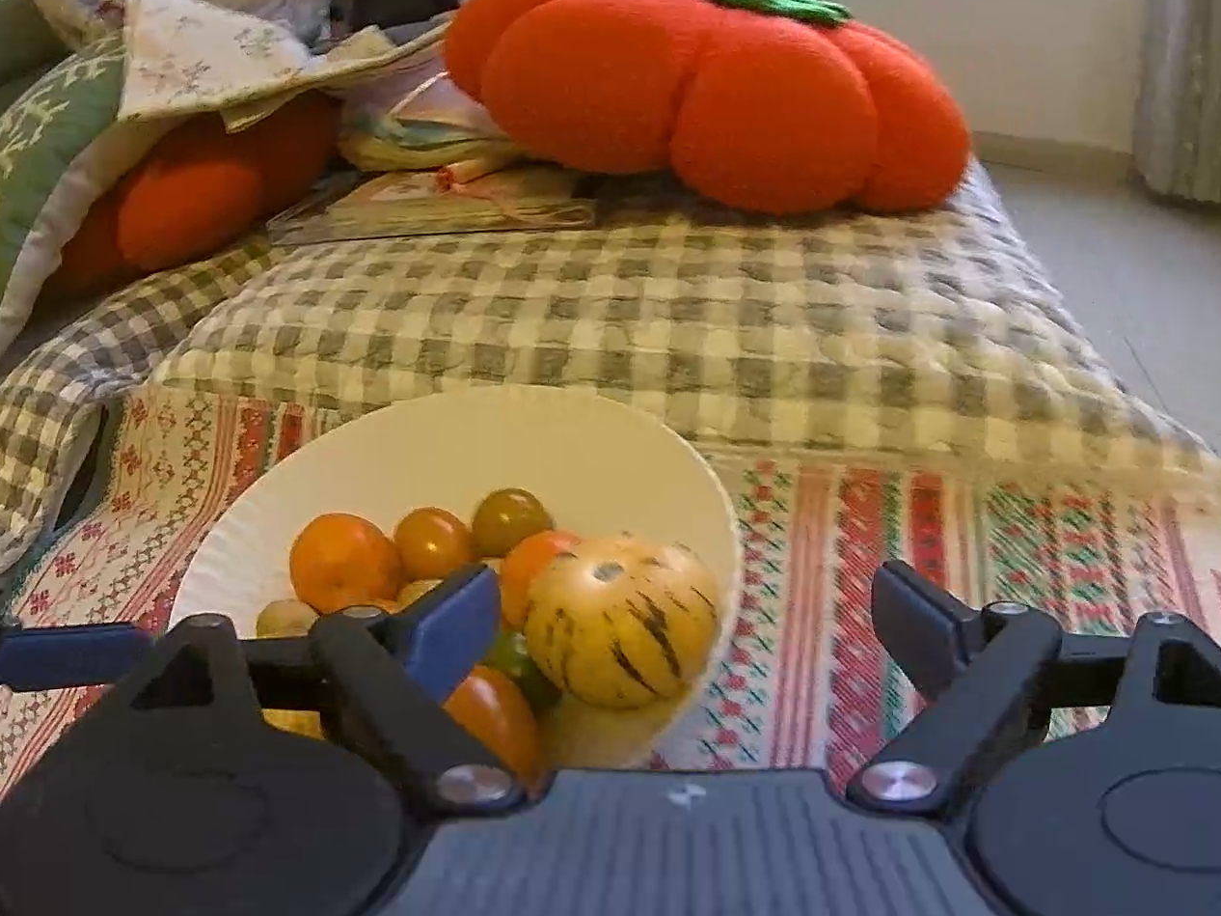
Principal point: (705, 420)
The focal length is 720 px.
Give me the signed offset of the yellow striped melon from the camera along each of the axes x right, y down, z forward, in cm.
-1.5, 5.2, 17.3
